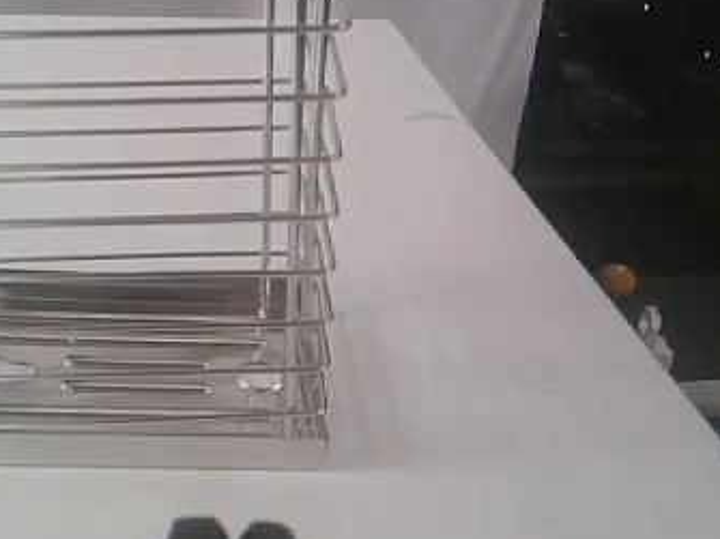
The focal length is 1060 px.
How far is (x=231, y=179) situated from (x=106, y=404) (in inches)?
7.57

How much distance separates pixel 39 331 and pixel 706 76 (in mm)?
1488

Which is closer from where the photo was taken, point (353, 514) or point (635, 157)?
point (353, 514)

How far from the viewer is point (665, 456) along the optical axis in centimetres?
40.7

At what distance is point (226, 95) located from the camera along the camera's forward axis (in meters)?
0.57

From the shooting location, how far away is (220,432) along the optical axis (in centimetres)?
37.7

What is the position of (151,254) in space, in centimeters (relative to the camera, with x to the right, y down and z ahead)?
(-9.2, -0.7, 46.4)

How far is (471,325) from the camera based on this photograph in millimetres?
461

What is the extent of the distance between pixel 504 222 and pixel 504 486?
193 millimetres

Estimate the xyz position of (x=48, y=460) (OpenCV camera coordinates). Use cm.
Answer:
(-10.7, 6.6, 35.4)

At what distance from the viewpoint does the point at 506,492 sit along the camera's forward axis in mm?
376

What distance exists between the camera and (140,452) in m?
0.36

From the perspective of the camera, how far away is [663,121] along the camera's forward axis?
1.73 metres

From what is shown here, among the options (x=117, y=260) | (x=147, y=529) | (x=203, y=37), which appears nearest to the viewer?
(x=147, y=529)

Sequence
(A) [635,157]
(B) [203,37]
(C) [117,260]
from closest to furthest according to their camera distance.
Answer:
1. (C) [117,260]
2. (B) [203,37]
3. (A) [635,157]

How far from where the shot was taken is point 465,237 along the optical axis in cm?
52.5

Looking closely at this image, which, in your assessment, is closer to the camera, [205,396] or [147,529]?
[147,529]

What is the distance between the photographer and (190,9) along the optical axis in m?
0.84

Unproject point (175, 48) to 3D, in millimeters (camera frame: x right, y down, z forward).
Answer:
(-118, -142, 678)

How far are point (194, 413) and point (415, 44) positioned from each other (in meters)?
0.62

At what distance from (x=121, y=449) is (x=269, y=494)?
271 mm

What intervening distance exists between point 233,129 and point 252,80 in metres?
0.06

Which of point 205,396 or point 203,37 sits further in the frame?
point 203,37
